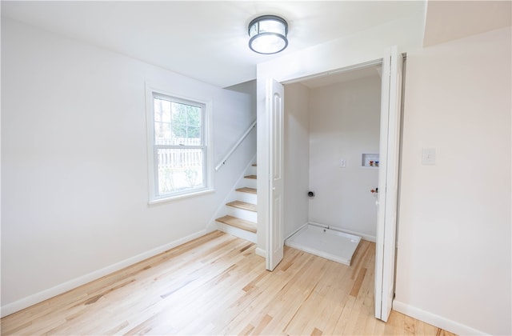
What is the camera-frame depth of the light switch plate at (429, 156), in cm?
151.8
